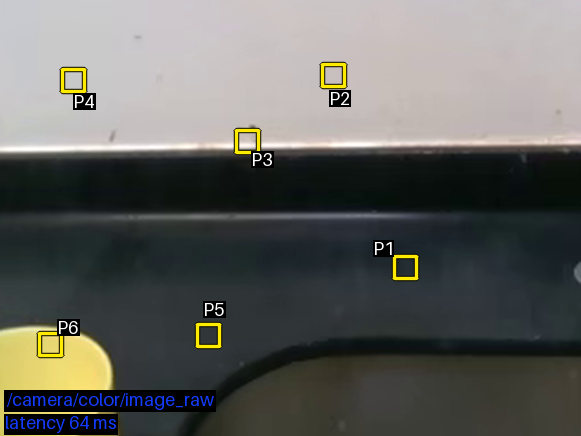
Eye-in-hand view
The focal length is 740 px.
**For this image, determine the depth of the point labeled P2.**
Around 49.1 centimetres.

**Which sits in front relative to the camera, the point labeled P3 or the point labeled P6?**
The point labeled P6 is nearer.

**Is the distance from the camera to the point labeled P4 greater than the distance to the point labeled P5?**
yes

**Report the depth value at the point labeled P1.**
Close to 45.4 centimetres.

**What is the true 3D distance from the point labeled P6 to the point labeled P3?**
Roughly 26.9 centimetres.

